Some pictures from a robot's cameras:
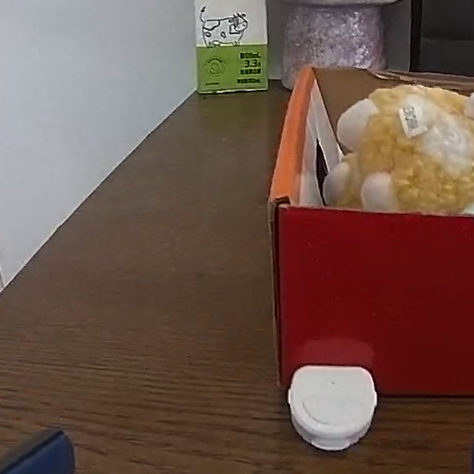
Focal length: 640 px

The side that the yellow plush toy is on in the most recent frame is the right.
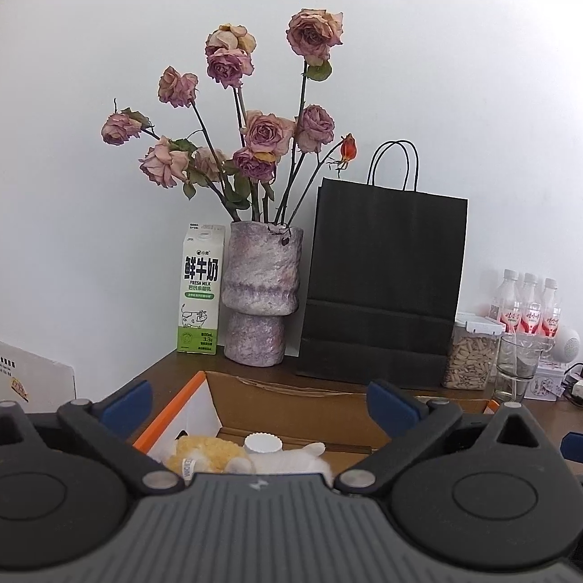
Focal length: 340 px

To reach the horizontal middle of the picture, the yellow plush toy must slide right.
